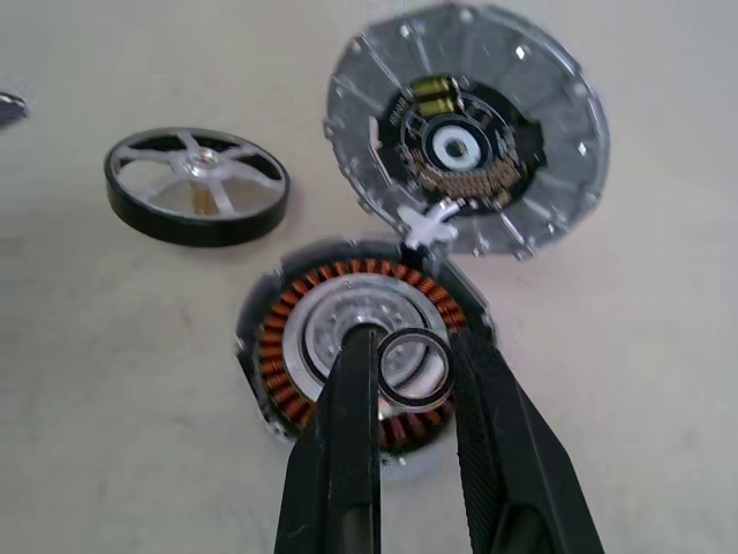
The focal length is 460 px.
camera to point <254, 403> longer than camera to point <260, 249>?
No
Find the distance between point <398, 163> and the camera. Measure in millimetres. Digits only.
163
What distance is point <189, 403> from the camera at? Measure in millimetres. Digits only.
162
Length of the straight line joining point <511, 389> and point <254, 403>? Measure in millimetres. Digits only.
112
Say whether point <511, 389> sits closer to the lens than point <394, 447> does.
Yes
